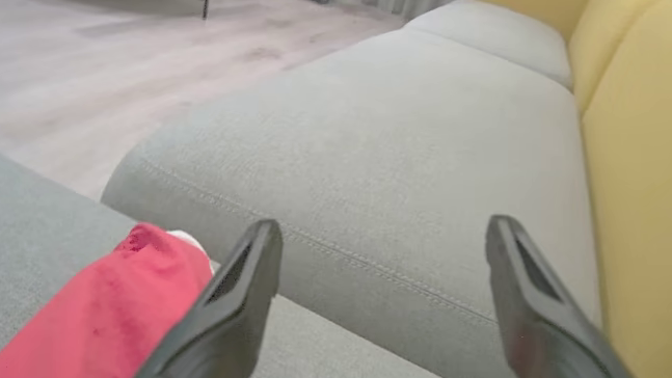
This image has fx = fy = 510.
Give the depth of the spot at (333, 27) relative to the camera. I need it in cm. Around 276 centimetres.
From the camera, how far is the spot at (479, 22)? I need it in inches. The depth is 72 inches.
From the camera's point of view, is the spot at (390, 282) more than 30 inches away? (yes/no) no
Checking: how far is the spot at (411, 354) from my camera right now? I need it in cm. Estimated at 47 centimetres.
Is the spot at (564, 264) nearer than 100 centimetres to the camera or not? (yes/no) yes
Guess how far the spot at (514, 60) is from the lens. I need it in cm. Around 141 centimetres.
